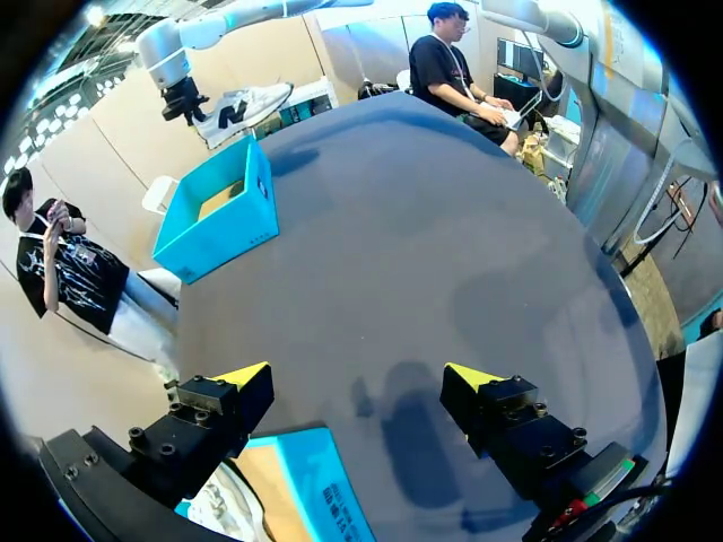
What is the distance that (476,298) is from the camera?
1.149 ft

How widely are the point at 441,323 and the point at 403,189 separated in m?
0.312

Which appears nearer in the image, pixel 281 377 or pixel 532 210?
pixel 281 377

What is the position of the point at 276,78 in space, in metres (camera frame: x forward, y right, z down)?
(1.538, -0.767, -1.831)

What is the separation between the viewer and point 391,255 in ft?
1.394

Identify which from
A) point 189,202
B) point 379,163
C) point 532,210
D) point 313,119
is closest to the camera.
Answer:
point 532,210

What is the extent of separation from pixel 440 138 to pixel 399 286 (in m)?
0.492

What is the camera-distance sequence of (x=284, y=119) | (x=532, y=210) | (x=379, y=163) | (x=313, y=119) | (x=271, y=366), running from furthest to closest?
(x=284, y=119), (x=313, y=119), (x=379, y=163), (x=532, y=210), (x=271, y=366)

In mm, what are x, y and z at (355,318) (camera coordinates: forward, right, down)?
(381, -6, 69)

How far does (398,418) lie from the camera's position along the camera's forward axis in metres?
0.291

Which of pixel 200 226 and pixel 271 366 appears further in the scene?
pixel 200 226

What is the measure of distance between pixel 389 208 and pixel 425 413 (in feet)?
1.279

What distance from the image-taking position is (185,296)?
1.658ft

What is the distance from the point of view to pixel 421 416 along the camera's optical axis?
0.934ft

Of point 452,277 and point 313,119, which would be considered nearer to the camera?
point 452,277

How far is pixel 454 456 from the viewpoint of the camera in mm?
242

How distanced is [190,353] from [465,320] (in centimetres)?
55.8

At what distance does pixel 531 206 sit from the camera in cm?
40.8

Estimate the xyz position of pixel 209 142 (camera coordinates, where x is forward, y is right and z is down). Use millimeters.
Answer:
(491, -416, -372)

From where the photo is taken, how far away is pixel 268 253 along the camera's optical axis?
1.635 ft

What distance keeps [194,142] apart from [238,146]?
2.209 metres

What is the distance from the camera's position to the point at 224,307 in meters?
0.456

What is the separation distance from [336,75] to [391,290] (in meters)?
2.248
